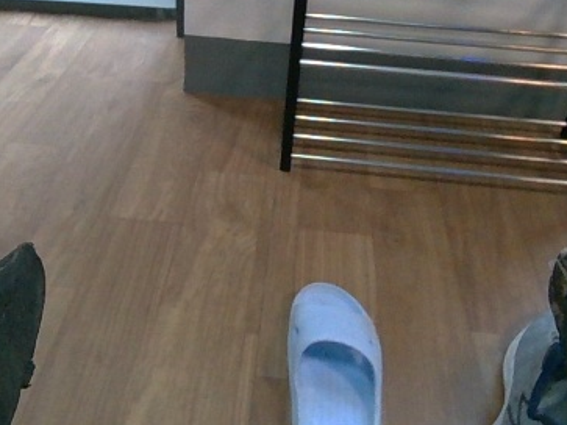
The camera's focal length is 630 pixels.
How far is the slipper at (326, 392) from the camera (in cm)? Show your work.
True size ≈ 8.8 cm
Opposite edges: (291, 392), (380, 392)
Size in the image = 380 - 291 = 89 px
Depth = focal length · true size / size in the image = 630 · 8.8 / 89 = 62.3 cm
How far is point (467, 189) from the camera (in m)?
0.903
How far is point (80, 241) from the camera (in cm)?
82.6
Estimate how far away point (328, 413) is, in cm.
60.3
